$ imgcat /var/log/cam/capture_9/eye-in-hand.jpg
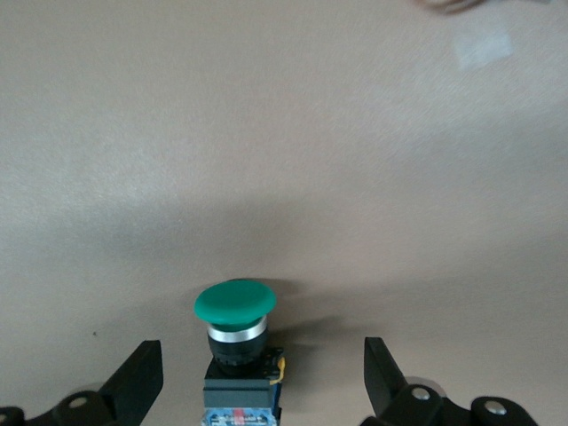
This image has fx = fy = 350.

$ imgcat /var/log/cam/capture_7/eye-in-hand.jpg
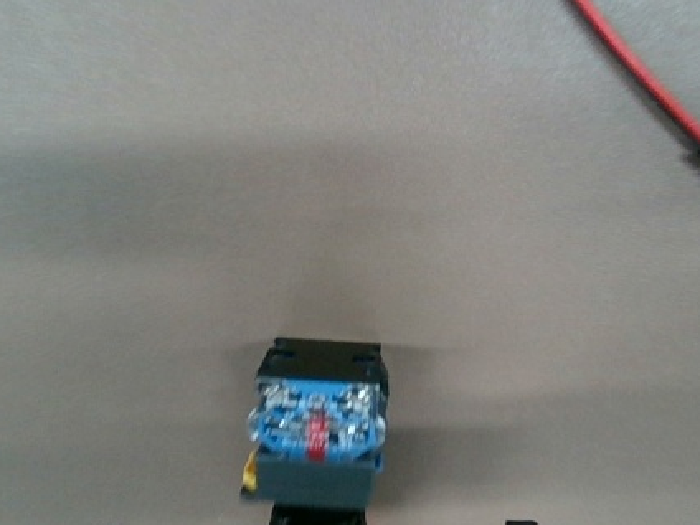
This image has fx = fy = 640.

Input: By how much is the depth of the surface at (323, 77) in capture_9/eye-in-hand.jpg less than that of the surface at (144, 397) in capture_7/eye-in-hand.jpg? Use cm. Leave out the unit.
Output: 3.1
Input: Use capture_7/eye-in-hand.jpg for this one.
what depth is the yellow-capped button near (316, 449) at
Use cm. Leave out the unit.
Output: 16.8
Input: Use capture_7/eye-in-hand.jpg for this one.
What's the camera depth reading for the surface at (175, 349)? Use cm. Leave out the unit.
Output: 19.1
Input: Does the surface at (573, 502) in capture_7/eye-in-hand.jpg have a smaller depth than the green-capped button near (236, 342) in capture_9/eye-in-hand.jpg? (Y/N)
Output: N.
